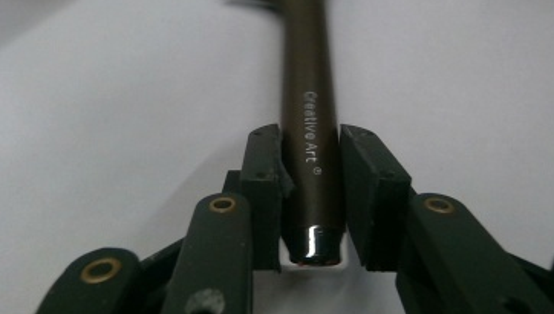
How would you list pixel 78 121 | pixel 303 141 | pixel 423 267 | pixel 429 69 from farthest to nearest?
1. pixel 429 69
2. pixel 78 121
3. pixel 303 141
4. pixel 423 267

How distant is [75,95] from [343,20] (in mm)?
113

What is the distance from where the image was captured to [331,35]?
140 millimetres

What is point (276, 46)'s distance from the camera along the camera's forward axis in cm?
13.5

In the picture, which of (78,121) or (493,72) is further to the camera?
(493,72)

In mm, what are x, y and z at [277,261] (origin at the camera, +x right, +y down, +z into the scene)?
(0, 24, 77)

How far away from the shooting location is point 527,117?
129 mm

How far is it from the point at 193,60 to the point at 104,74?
0.111 ft

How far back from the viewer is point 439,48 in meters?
0.142

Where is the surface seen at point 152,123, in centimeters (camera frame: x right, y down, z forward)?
(-4.4, -1.2, 11.7)

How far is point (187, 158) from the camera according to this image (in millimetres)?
112

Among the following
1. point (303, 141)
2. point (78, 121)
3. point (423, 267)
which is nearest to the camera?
point (423, 267)

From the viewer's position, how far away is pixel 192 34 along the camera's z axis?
136 mm

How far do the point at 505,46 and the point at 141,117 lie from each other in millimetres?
155

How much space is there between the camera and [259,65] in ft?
0.432

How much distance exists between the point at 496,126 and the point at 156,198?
12.6 cm

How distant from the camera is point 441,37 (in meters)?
0.145

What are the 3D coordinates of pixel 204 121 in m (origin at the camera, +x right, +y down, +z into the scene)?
(-0.026, -0.013, 0.119)

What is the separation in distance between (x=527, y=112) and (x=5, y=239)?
18.6cm

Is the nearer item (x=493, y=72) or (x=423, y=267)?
(x=423, y=267)

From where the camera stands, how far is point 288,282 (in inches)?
3.84

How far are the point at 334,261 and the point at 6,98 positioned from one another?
126mm

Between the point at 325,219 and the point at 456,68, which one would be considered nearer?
the point at 325,219
